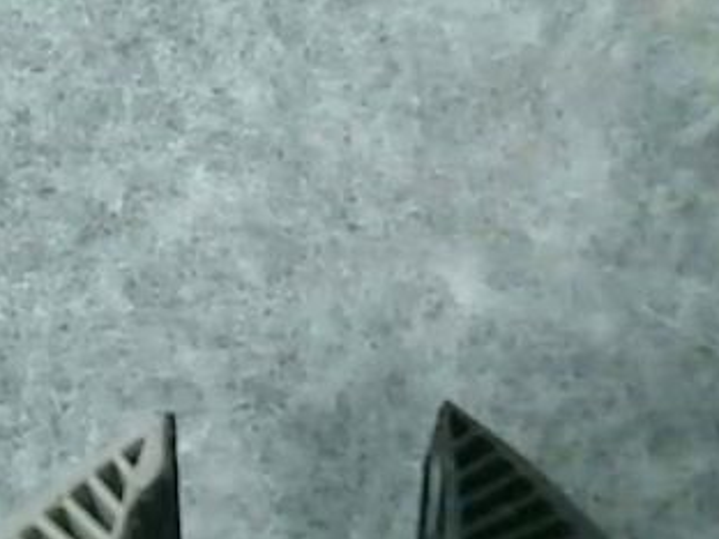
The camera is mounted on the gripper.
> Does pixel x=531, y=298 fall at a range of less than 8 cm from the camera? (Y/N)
N
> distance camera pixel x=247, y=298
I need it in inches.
5.3 in
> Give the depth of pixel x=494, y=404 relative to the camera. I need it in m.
0.131 m
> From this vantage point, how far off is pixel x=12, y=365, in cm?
13.6 cm
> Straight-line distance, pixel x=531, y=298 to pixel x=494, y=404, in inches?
0.6 in
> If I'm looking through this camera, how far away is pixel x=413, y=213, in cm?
13.7 cm
